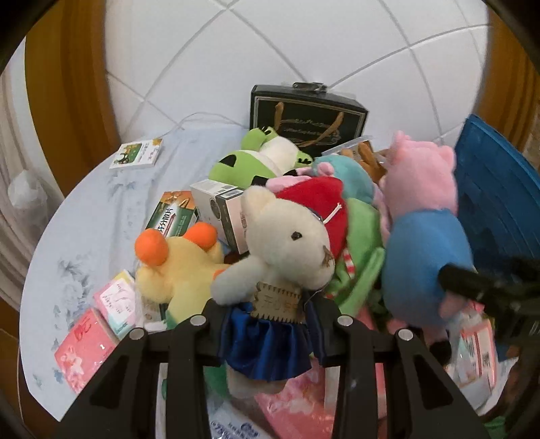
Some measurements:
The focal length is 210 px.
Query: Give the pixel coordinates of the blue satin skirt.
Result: (x=267, y=348)
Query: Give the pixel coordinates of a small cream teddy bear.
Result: (x=287, y=247)
